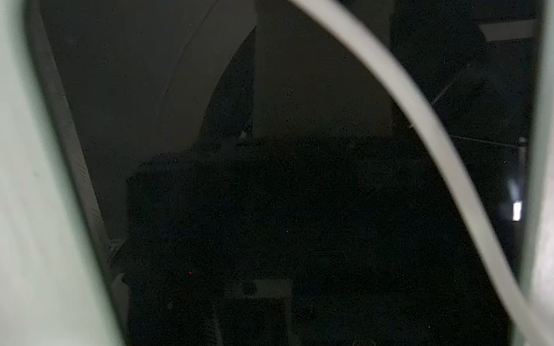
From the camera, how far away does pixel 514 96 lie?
0.193 ft

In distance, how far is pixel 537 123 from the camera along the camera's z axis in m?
0.06

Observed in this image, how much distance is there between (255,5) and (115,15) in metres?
0.02

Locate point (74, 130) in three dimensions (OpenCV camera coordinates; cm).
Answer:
(-3.0, -0.6, 7.0)

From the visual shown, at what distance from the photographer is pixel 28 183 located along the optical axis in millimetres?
79

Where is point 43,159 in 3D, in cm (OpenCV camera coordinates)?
(-3.8, -0.2, 7.6)

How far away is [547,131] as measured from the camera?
6.2cm

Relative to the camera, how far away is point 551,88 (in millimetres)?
60

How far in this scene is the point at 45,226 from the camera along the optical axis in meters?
0.08

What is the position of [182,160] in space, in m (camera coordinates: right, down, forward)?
(-0.014, -0.002, 0.070)

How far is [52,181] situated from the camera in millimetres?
78

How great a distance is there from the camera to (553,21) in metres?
0.06

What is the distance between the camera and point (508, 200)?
0.212 ft
